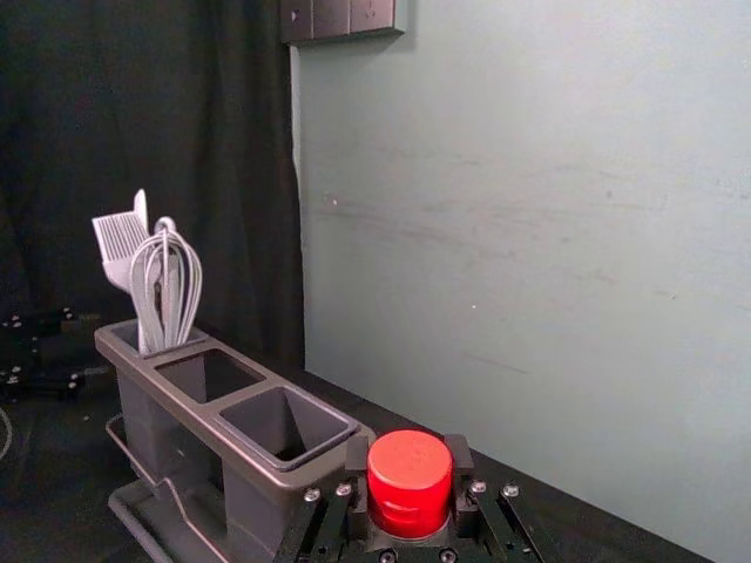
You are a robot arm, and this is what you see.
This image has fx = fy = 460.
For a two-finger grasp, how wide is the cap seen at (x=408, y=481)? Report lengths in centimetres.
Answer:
Approximately 2.4 centimetres
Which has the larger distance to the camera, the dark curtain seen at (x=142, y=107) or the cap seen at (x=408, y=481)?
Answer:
The dark curtain
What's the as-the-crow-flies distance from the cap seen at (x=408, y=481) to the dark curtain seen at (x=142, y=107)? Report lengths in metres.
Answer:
Approximately 0.862 metres
